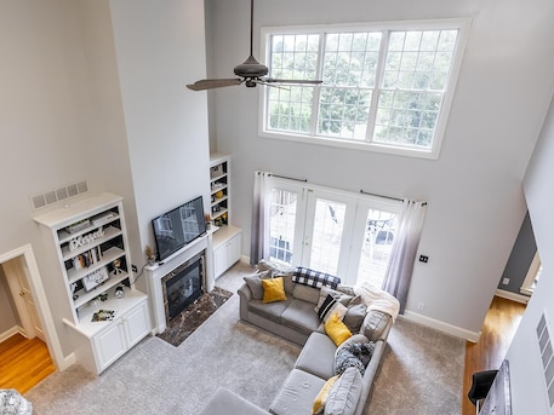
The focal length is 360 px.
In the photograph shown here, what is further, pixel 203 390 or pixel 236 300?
pixel 236 300

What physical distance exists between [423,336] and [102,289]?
17.4ft

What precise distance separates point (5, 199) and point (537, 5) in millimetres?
6703

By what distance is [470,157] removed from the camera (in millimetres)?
5540

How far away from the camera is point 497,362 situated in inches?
235

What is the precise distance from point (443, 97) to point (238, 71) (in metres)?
3.64

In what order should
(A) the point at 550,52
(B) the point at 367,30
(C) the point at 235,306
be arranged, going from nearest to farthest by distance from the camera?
(A) the point at 550,52 < (B) the point at 367,30 < (C) the point at 235,306

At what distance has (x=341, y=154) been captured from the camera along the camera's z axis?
641 centimetres

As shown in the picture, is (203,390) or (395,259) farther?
(395,259)

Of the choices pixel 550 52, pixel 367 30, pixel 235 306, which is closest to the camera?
pixel 550 52

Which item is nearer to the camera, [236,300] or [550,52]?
[550,52]

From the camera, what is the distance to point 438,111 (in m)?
5.66

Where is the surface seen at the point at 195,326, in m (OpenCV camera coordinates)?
(-1.44, 2.08, 6.20)

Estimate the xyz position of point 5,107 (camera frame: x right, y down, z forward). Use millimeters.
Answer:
(-3121, -1156, 3909)

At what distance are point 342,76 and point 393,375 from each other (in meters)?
4.73

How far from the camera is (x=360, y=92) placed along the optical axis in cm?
610

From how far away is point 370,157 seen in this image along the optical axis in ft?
20.4

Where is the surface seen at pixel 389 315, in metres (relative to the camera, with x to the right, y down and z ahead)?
(1.63, 1.60, 5.56)

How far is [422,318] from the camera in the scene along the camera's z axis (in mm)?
6659

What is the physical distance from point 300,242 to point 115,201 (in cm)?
374

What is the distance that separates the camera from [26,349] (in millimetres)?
5463

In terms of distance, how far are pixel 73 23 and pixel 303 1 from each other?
11.4ft

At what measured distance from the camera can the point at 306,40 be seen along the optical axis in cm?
622
